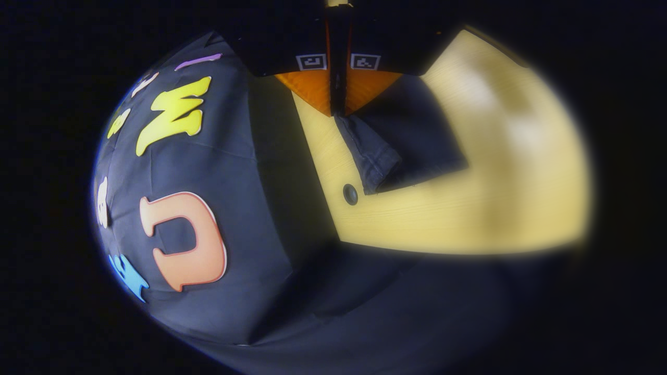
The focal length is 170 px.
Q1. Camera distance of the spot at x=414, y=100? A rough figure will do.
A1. 7 inches.

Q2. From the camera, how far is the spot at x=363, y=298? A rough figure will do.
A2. 15 inches.

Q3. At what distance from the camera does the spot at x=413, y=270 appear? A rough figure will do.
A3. 18 inches.

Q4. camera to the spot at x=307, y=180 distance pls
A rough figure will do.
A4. 18 inches.

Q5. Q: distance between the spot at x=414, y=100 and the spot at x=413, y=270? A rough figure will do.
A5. 22 inches.

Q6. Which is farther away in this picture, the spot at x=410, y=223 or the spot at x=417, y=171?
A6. The spot at x=410, y=223.

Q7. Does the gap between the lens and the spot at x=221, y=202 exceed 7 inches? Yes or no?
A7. Yes.

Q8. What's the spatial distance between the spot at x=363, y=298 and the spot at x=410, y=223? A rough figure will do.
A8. 13 inches.

